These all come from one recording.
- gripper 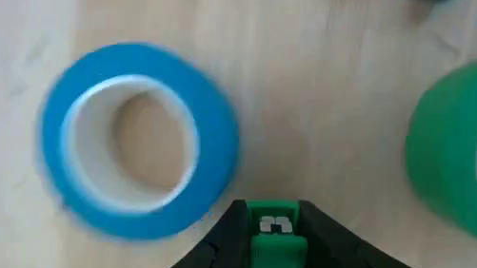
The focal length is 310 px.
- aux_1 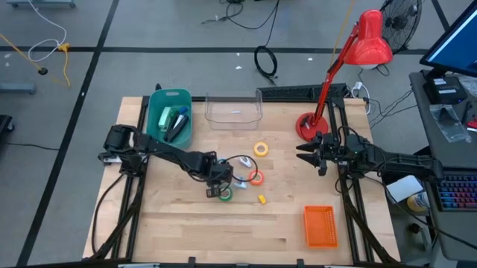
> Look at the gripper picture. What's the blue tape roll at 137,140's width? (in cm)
approx. 6.2 cm
